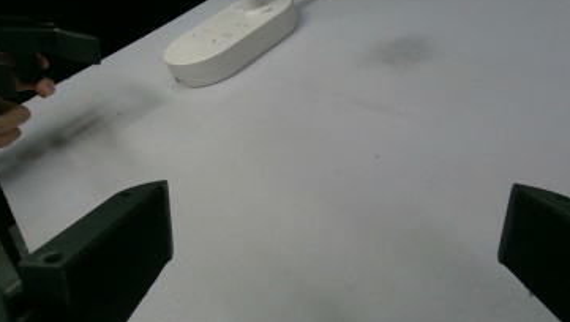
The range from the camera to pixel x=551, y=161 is 20 cm.
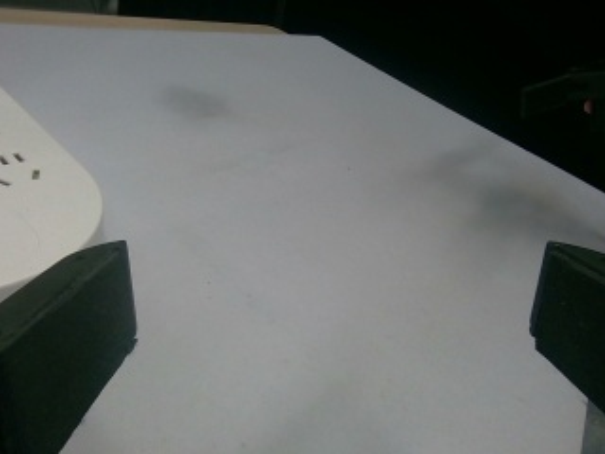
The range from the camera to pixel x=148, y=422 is 15 cm.
